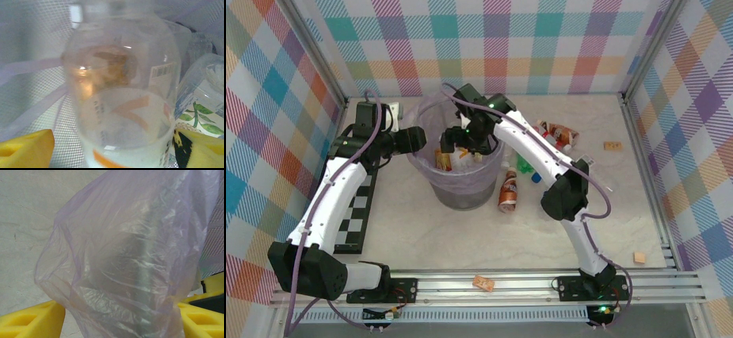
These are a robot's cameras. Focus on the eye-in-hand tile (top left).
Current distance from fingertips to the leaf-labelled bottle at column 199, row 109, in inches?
The gap is 2.8 inches.

